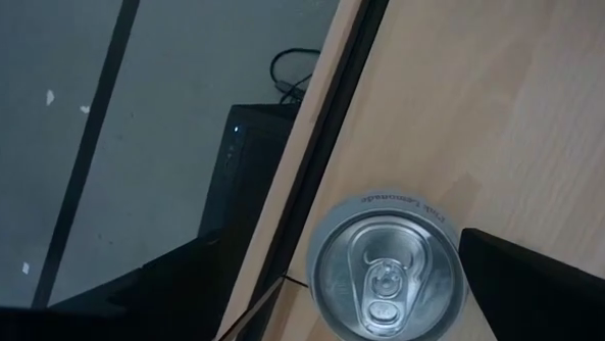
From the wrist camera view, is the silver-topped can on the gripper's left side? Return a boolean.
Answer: false
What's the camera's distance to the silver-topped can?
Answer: 12.1 cm
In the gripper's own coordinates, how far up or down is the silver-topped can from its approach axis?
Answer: down: 1.9 cm
